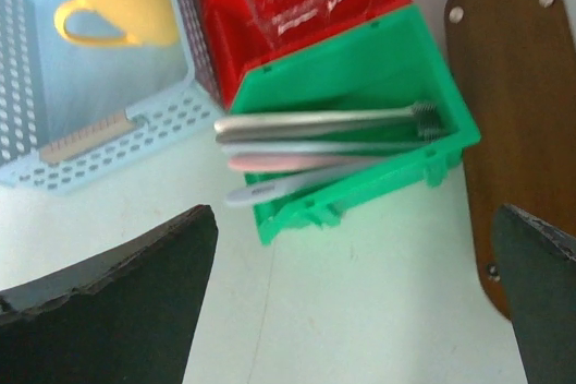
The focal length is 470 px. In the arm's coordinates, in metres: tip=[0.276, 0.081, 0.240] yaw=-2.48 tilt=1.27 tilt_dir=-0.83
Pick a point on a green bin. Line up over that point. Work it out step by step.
Green bin: pixel (399, 68)
Where the gripper would land: (425, 287)
Offset right in the image ≈ -0.011 m
Offset up in the image ≈ 0.180 m
Image right, in the arm's axes = (cos(yaw), sin(yaw)) = (cos(-2.48), sin(-2.48)) = (-0.789, -0.614)
Image up, in the arm's axes = (-sin(yaw), cos(yaw)) = (0.614, -0.789)
Move = offset right * image right + offset up * image up = -0.011 * (-0.789, -0.614) + 0.180 * (0.614, -0.789) = (0.119, -0.135) m
Target = tip + move = (0.276, 0.081) + (0.119, -0.135) = (0.395, -0.054) m
Length of the move = sqrt(0.119^2 + (-0.135)^2) = 0.180 m
Lined up before moving (within 0.02 m)? 0.180 >= 0.02, so no
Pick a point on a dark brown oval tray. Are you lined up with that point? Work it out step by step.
Dark brown oval tray: pixel (529, 112)
Where the gripper would land: (425, 287)
Offset right in the image ≈ 0.088 m
Offset up in the image ≈ 0.125 m
Image right, in the arm's axes = (cos(yaw), sin(yaw)) = (cos(-2.48), sin(-2.48)) = (-0.789, -0.614)
Image up, in the arm's axes = (-sin(yaw), cos(yaw)) = (0.614, -0.789)
Move = offset right * image right + offset up * image up = 0.088 * (-0.789, -0.614) + 0.125 * (0.614, -0.789) = (0.007, -0.153) m
Target = tip + move = (0.276, 0.081) + (0.007, -0.153) = (0.283, -0.072) m
Length of the move = sqrt(0.007^2 + (-0.153)^2) = 0.153 m
Lined up (within 0.02 m)? 0.153 >= 0.02, so no
